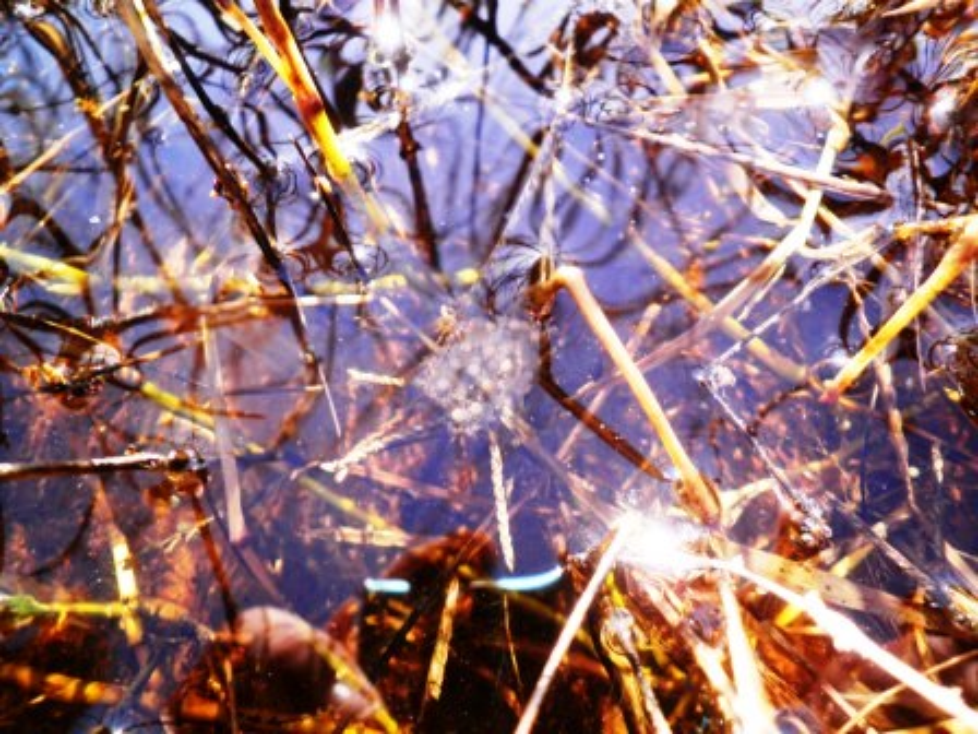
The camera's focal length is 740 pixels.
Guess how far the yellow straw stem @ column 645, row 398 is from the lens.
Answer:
22.3 cm
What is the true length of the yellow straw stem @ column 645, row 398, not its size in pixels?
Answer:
9.0 cm
